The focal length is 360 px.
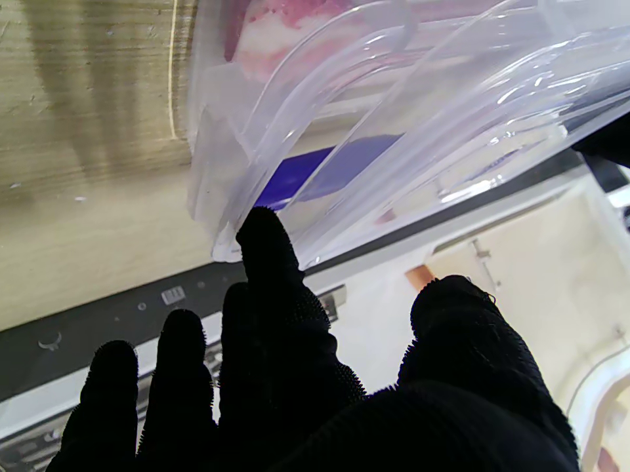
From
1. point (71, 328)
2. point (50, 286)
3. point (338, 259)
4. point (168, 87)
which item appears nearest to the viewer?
point (168, 87)

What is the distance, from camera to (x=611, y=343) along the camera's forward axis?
0.761 m

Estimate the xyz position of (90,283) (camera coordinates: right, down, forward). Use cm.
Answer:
(-21.9, 4.7, 32.6)

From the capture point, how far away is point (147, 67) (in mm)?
129

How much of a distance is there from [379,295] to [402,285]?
0.175 feet

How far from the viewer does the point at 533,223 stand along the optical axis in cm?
78.1

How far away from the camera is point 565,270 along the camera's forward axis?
0.771 metres

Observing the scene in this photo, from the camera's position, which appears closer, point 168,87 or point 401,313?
point 168,87

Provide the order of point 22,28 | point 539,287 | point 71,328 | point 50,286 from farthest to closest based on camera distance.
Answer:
point 539,287
point 71,328
point 50,286
point 22,28

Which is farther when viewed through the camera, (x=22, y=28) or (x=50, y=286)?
(x=50, y=286)

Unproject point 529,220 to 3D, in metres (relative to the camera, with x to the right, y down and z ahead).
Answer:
(0.426, -0.031, 0.780)

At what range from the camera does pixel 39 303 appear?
0.313 m

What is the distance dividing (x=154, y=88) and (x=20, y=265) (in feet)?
0.597

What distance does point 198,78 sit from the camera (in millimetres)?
143

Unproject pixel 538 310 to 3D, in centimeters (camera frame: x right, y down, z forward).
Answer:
(40.9, 13.8, 71.7)

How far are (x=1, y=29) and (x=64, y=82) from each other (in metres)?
0.026

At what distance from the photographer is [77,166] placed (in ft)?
0.524

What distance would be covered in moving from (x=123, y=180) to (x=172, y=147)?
0.037m

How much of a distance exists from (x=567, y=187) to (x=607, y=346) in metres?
0.326

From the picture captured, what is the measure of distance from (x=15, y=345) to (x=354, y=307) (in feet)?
1.405

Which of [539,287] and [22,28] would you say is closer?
[22,28]

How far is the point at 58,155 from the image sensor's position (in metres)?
0.147

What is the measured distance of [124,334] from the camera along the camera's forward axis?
39.1 cm
